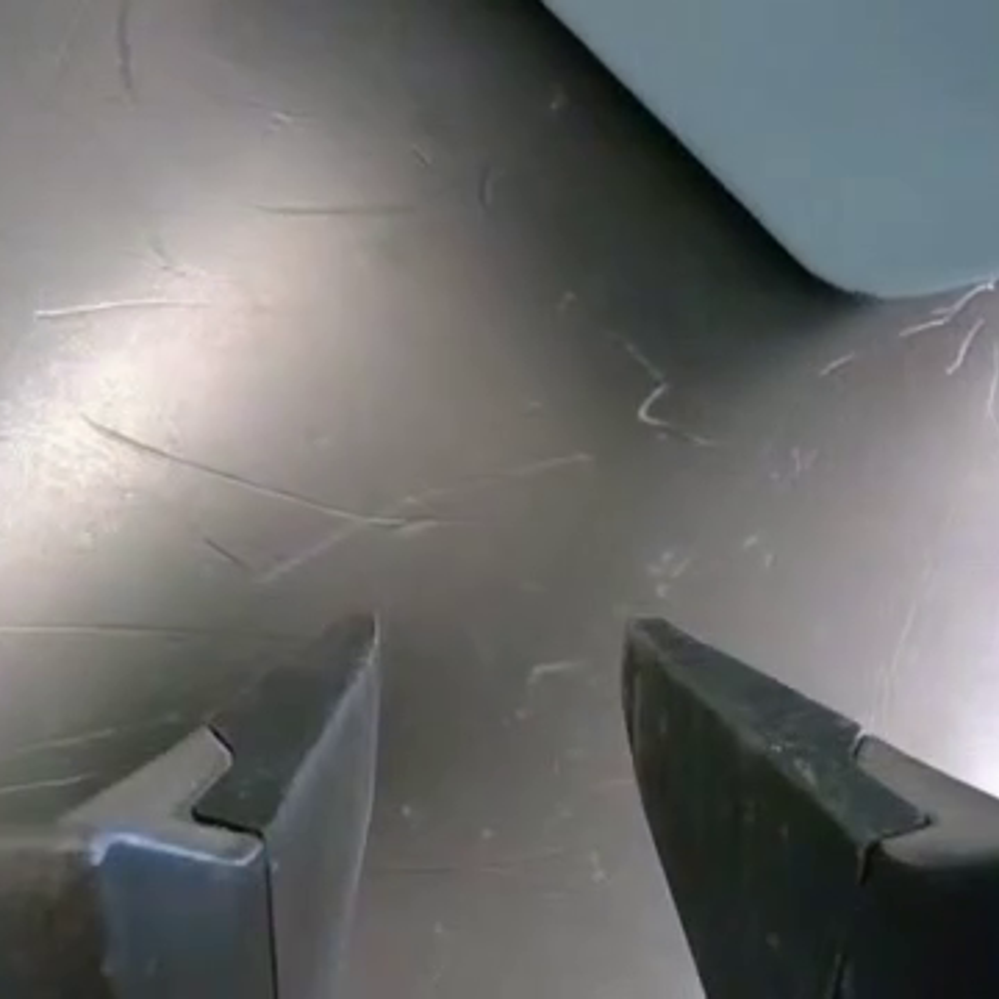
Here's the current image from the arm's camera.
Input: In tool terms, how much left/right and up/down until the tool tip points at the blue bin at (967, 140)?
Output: right by 6.9 cm, up by 6.1 cm
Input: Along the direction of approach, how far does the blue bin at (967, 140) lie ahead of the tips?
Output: roughly 4.2 cm
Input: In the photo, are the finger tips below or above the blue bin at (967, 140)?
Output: below
